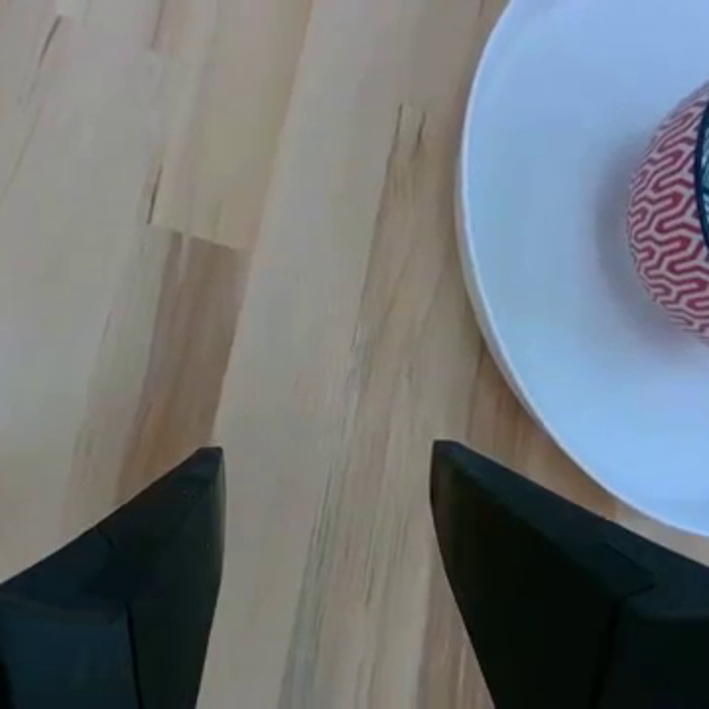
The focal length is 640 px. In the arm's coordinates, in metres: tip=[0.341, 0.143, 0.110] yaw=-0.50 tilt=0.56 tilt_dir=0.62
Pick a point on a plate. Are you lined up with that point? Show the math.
Plate: at (576, 375)
Spot straight below the gripper: (210, 466)
Error right in the image ≈ 0.153 m
Error up in the image ≈ 0.036 m
Image right, in the arm's axes = (cos(yaw), sin(yaw)) = (cos(-0.50), sin(-0.50)) = (0.878, -0.479)
Image up, in the arm's axes = (-sin(yaw), cos(yaw)) = (0.479, 0.878)
Move = error right · image right + error up · image up = 0.153 · (0.878, -0.479) + 0.036 · (0.479, 0.878) = (0.152, -0.042) m
Goal = tip + move = (0.341, 0.143) + (0.152, -0.042) = (0.493, 0.101) m
Length of the move = √(0.152² + (-0.042)²) = 0.158 m
Lined up (within 0.02 m)? 0.158 ≥ 0.02, so no
